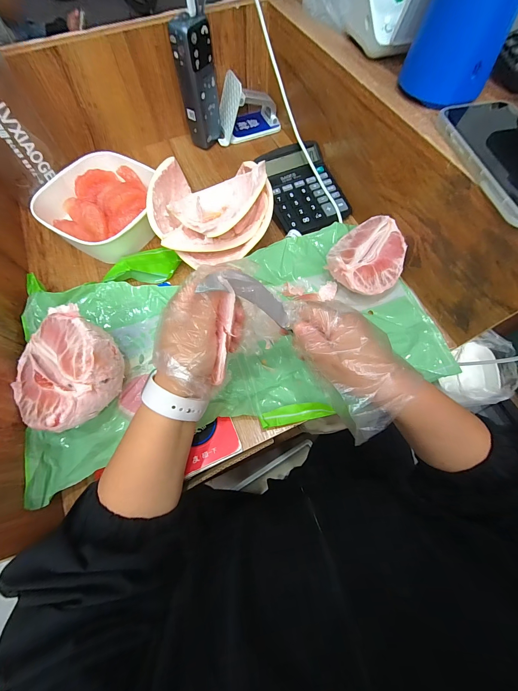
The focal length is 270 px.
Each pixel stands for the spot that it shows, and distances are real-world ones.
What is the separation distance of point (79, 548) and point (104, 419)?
5.49 inches

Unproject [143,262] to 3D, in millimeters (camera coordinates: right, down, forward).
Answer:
(-166, -120, 390)

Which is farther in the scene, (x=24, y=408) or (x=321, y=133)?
(x=321, y=133)

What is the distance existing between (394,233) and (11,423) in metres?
0.490

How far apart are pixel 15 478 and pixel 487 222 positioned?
50.3 cm

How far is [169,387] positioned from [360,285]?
258mm

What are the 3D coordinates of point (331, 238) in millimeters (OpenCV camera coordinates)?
(107, -158, 400)

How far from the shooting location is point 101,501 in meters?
0.232

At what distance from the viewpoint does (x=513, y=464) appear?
24.1 centimetres

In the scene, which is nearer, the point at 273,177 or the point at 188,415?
the point at 188,415

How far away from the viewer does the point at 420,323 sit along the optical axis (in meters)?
0.351

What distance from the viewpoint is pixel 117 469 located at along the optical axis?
23.7 cm

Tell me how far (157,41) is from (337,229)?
403 millimetres

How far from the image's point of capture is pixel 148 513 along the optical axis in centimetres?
23.7

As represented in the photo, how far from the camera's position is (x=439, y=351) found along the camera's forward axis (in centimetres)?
33.3

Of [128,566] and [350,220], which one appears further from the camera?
[350,220]

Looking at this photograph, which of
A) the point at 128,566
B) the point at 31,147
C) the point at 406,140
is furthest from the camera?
the point at 31,147

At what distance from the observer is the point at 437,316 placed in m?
0.366

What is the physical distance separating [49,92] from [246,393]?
0.549 meters

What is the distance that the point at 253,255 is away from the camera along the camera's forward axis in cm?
38.9

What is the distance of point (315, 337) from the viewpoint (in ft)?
0.738

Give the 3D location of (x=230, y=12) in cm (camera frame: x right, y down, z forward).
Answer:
(-4.5, -52.6, 42.9)

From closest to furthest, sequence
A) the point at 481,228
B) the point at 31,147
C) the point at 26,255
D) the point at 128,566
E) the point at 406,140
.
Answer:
the point at 128,566 → the point at 481,228 → the point at 406,140 → the point at 31,147 → the point at 26,255
